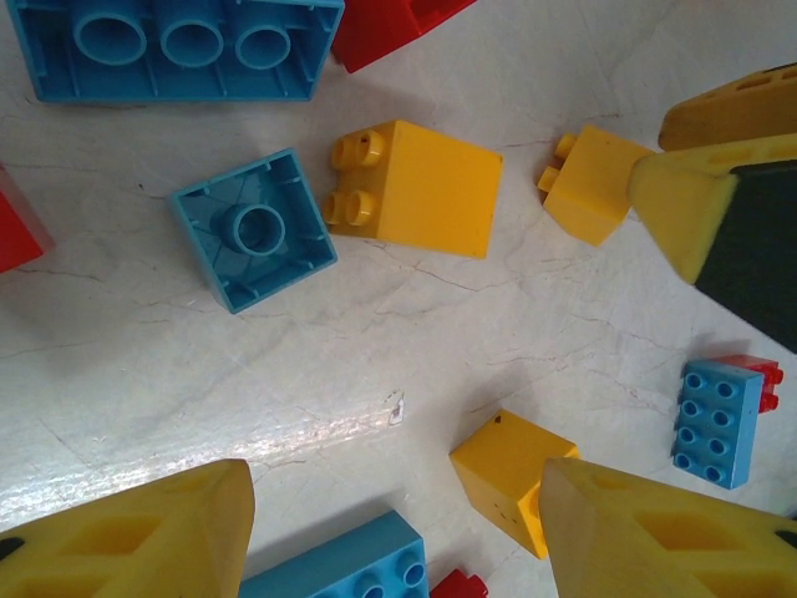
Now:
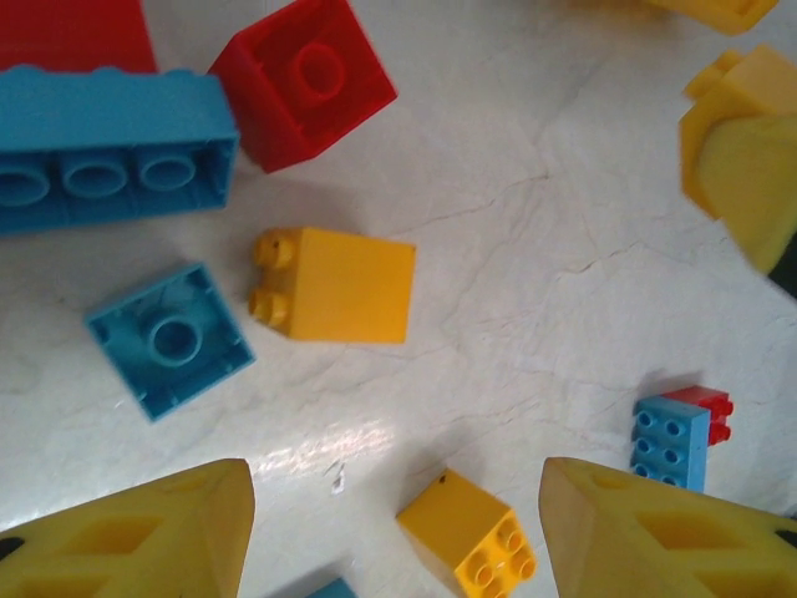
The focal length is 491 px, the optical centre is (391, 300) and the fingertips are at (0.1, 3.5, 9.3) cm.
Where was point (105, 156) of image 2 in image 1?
[205, 14]
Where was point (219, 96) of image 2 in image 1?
out of view
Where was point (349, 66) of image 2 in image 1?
out of view
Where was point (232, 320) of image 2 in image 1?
[316, 216]
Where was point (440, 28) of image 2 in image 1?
out of view
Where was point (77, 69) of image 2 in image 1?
out of view
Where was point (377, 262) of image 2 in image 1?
[466, 168]
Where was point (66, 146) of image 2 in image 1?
out of view
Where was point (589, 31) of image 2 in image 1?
out of view
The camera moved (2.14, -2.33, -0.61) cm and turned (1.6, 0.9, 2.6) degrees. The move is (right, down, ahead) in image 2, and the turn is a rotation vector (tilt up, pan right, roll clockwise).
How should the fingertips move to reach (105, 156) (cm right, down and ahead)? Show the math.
Match in image 1: (205, 14)
Lens distortion: small
Without the rotation = (205, 14) rotated by (-1.6, -0.9, -2.6) degrees = (187, 39)
Parallax in y = 39 - 156 = -117 px
Pixels from centre = 39 - 300 = -261 px
Depth = (focal length * move down - pixels from centre * move ahead) / parallax = (491 * (-2.33) - (-261) * (-0.61)) / (-117) = (-1144.03 - 159.21) / (-117) = -1303.24 / (-117) = 11.1 cm
Right of the camera = (x - centre x) * depth / focal length = (105 - 391) * 11.1 / 491 = -6.5 cm
Down from the camera = (y - centre y) * depth / focal length = (156 - 300) * 11.1 / 491 = -3.3 cm
From the fingertips = (right, down, depth) - fingertips = (-6.5, -3.3, 11.1) - (0.1, 3.5, 9.3) = (-6.6, -6.8, 1.8) cm
Would closing now pinch that exact spot? no
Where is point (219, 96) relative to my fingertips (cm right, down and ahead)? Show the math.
Match in image 1: out of view, so can't triangulate
Estimated depth ≈ 11.8 cm
Right of the camera = (x - centre x) * depth / focal length = (219 - 391) * 11.8 / 491 = -4.1 cm
Down from the camera = (y - centre y) * depth / focal length = (96 - 300) * 11.8 / 491 = -4.9 cm
From the fingertips = (right, down, depth) - fingertips = (-4.1, -4.9, 11.8) - (0.1, 3.5, 9.3) = (-4.2, -8.4, 2.5) cm
Would closing now pinch that exact spot? no
